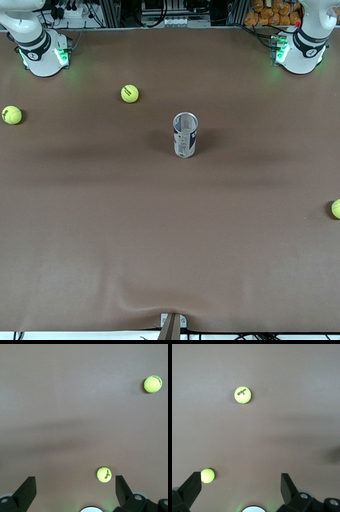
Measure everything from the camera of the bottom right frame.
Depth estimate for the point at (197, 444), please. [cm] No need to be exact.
Around 64 cm.

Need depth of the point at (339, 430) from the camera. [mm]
Around 633 mm.

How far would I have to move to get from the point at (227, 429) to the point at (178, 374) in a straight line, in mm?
Around 324 mm.

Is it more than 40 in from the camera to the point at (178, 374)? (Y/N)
N.

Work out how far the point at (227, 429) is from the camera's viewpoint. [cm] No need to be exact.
Around 63 cm.

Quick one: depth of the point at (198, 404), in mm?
Around 605 mm.

